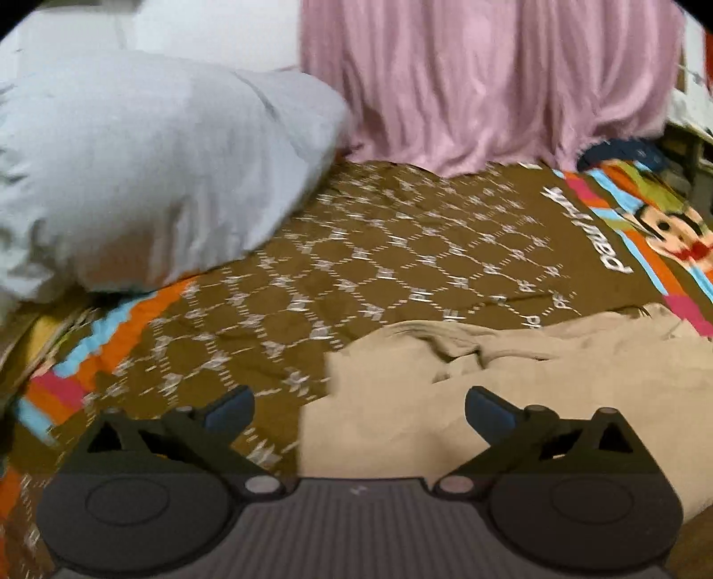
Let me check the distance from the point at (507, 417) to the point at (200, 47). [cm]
169.3

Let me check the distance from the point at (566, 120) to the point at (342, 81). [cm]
92.9

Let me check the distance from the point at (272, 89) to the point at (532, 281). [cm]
74.3

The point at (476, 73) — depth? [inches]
32.9

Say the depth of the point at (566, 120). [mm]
1016

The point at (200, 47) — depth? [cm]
101.3

